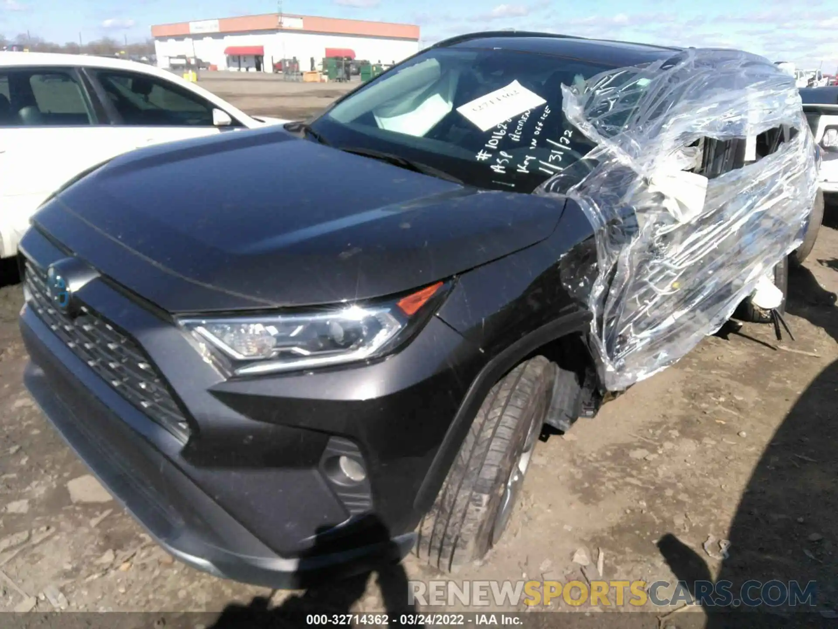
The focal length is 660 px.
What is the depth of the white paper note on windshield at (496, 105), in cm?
283.0
